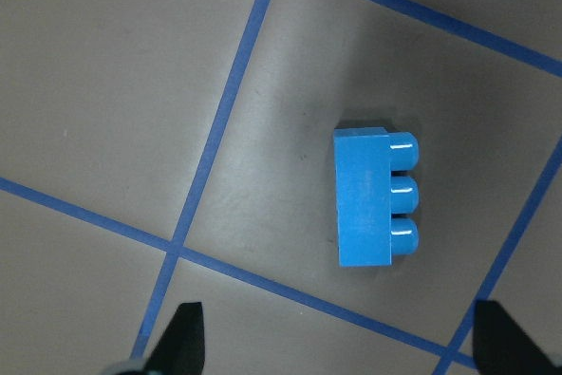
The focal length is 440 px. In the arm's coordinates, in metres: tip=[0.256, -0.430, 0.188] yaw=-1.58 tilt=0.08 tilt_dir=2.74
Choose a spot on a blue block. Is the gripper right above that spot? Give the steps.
Blue block: at (372, 234)
Going straight down, the gripper lands at: (331, 179)
Gap right in the picture ≈ 0.027 m
Gap up in the picture ≈ -0.032 m
Picture right, in the arm's axes = (cos(yaw), sin(yaw)) = (cos(-1.58), sin(-1.58)) = (-0.009, -1.000)
Picture up, in the arm's axes = (-sin(yaw), cos(yaw)) = (1.000, -0.009)
Move = gap right × picture right + gap up × picture up = 0.027 × (-0.009, -1.000) + (-0.032) × (1.000, -0.009) = (-0.032, -0.027) m
Target = tip + move = (0.256, -0.430) + (-0.032, -0.027) = (0.224, -0.457) m
Distance to move = √((-0.032)² + (-0.027)²) = 0.042 m
Lined up (within 0.02 m)? 0.042 ≥ 0.02, so no
